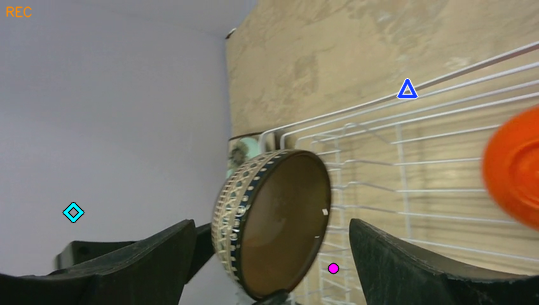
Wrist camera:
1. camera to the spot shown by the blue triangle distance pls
Its depth is about 357 mm.
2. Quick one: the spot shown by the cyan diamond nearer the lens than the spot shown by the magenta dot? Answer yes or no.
No.
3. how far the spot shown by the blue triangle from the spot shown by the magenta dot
My estimate is 310 mm.
